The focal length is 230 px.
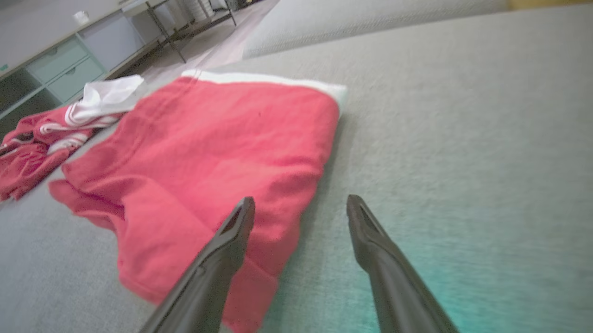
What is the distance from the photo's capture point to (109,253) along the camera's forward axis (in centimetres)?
17.9

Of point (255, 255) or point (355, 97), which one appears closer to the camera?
point (255, 255)

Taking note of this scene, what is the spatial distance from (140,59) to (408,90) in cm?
305.5

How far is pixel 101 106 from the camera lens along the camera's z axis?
33.0 centimetres

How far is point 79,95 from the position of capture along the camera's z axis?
5.402 feet

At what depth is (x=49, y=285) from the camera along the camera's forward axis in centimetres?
18.7

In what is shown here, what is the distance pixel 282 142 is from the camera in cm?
13.7

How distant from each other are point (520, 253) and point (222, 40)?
2423mm

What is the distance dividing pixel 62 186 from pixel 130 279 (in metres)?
0.077

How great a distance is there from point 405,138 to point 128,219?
0.533 feet

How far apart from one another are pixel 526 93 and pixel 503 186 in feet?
0.268

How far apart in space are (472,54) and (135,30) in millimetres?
2803

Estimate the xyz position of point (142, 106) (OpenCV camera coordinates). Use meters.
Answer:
(-0.112, -0.058, 0.163)

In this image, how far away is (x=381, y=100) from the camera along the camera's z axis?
17.9cm

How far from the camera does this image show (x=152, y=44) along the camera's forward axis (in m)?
2.209

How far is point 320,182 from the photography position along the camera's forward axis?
0.149 m

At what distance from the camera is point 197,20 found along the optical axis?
2843 millimetres

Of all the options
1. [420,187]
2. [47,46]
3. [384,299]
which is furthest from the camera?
[47,46]

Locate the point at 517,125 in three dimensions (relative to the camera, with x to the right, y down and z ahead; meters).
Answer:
(0.131, -0.036, 0.130)

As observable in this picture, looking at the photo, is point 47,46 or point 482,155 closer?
point 482,155

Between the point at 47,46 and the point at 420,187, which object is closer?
the point at 420,187

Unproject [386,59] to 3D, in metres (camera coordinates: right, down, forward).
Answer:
(0.087, -0.122, 0.219)

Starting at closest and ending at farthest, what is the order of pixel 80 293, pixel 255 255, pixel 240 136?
pixel 255 255 < pixel 240 136 < pixel 80 293
